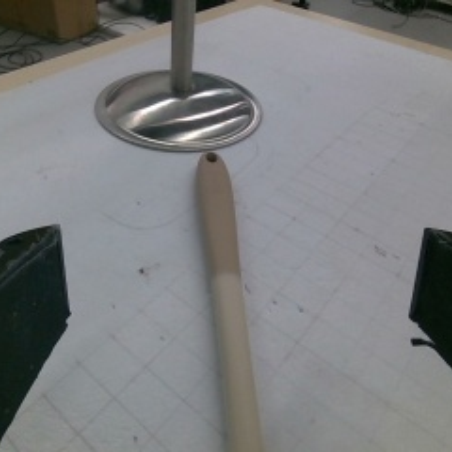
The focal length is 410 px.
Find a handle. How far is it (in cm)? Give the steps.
Position in the image: (225, 283)
Edge pixels: (211, 305), (243, 301)
Span in pixels = sqrt((243 - 211)**2 + (305 - 301)**2) = 32 px
Actual span ~ 1.6 cm
Distance = focal length * actual span / span in pixels = 410 * 1.6 / 32 = 20.5 cm
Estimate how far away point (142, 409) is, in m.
0.177
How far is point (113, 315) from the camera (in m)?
0.210
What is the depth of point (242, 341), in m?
0.189
